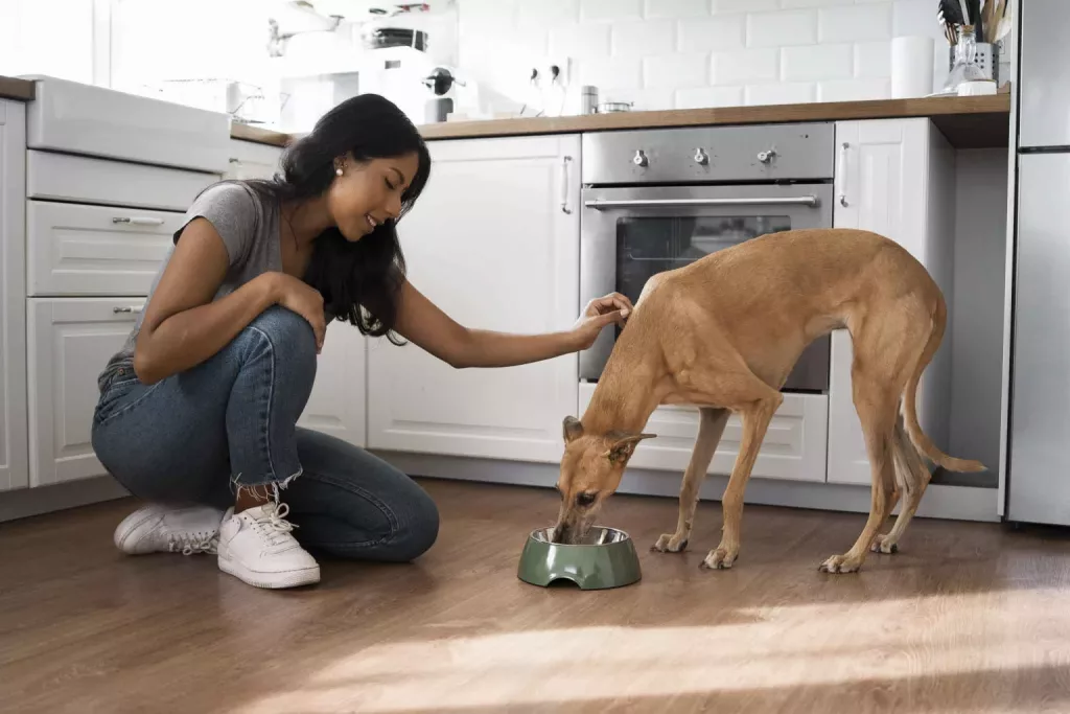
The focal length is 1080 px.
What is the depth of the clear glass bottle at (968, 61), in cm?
317.2
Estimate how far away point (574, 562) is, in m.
2.209
